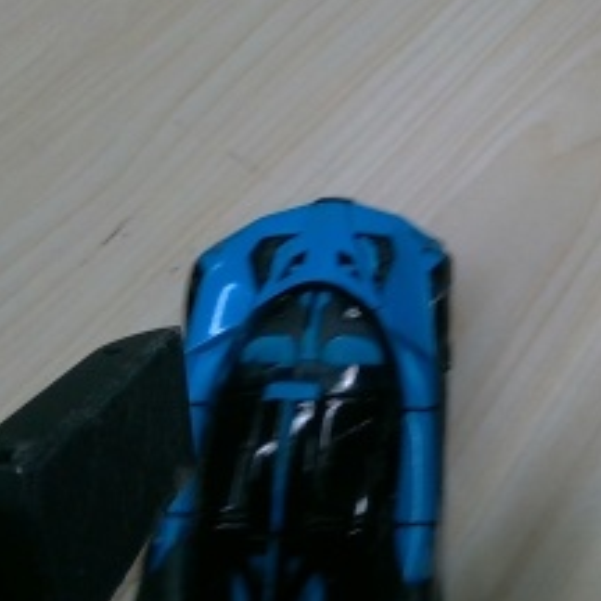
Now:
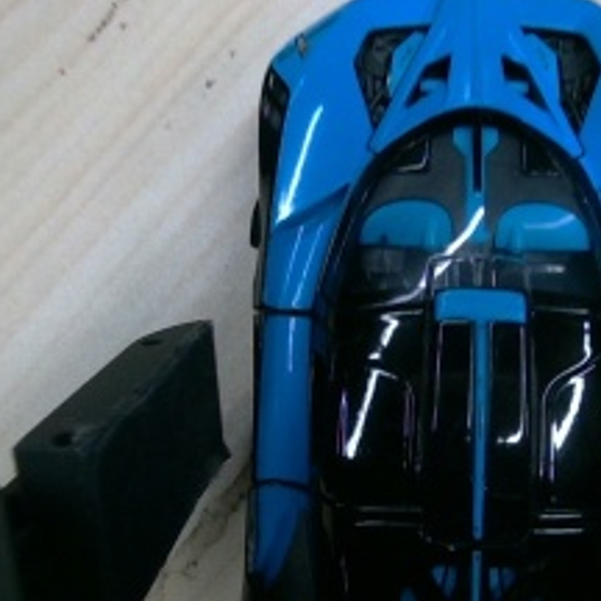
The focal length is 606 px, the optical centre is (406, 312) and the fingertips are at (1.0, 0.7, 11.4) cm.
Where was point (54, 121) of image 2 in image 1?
[73, 293]
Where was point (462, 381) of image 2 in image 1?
[271, 433]
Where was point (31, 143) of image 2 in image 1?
[57, 307]
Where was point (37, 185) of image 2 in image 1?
[56, 333]
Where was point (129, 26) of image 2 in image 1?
[129, 235]
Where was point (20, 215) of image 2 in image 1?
[43, 352]
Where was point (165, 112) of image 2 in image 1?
[145, 286]
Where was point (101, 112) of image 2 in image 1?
[104, 287]
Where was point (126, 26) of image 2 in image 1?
[127, 235]
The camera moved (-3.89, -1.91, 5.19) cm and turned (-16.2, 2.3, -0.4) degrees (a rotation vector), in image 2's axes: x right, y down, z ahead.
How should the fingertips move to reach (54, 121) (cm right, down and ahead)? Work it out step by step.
In image 1: (73, 293)
Lens distortion: small
Without the rotation = (73, 293) rotated by (16.2, -2.3, 0.4) degrees = (23, 110)
Shift in x = 23 − 54 = -31 px
Pixels from centre = 23 − 406 = -383 px
Depth = (focal length × move right − pixels from centre × move ahead) ÷ shift = (606 × (-3.89) − (-383) × 5.19) ÷ (-31) = (-2357.34 − (-1987.77)) ÷ (-31) = -369.57 ÷ (-31) = 11.9 cm
Right of the camera = (x − centre x) × depth ÷ focal length = (54 − 406) × 11.9 ÷ 606 = -6.9 cm
Down from the camera = (y − centre y) × depth ÷ focal length = (121 − 312) × 11.9 ÷ 606 = -3.8 cm
Offset = (right, down, depth) − fingertips = (-6.9, -3.8, 11.9) − (1.0, 0.7, 11.4) = (-7.9, -4.5, 0.5) cm
Would closing now pinch that exact spot? no
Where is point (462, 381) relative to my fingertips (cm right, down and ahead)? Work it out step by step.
In image 1: (271, 433)
Lens distortion: small
Without the rotation = (271, 433) rotated by (16.2, -2.3, 0.4) degrees = (247, 259)
Shift in x = 247 − 462 = -215 px
Pixels from centre = 247 − 406 = -159 px
Depth = (focal length × move right − pixels from centre × move ahead) ÷ shift = (606 × (-3.89) − (-159) × 5.19) ÷ (-215) = (-2357.34 − (-825.21)) ÷ (-215) = -1532.13 ÷ (-215) = 7.1 cm
Right of the camera = (x − centre x) × depth ÷ focal length = (462 − 406) × 7.1 ÷ 606 = 0.7 cm
Down from the camera = (y − centre y) × depth ÷ focal length = (381 − 312) × 7.1 ÷ 606 = 0.8 cm
Offset = (right, down, depth) − fingertips = (0.7, 0.8, 7.1) − (1.0, 0.7, 11.4) = (-0.3, 0.1, -4.3) cm
Would closing now pinch that exact spot? maybe
